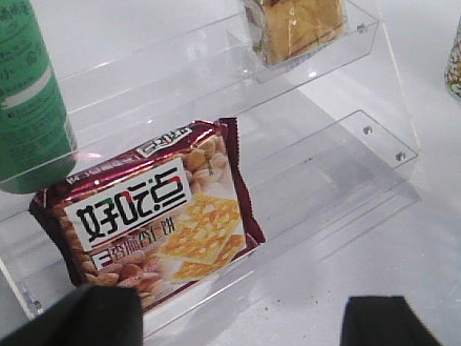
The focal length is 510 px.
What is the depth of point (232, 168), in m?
0.374
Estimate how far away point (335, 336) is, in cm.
39.3
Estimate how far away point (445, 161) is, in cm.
51.3
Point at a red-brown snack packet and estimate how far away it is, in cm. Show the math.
Location: (154, 219)
Endpoints: (66, 261), (243, 181)
Apparent size = √((243 - 66)² + (261 - 181)²) = 194 px
Actual size ≈ 13.6 cm
Depth = focal length × actual size / apparent size = 510 × 13.6 / 194 = 35.8 cm
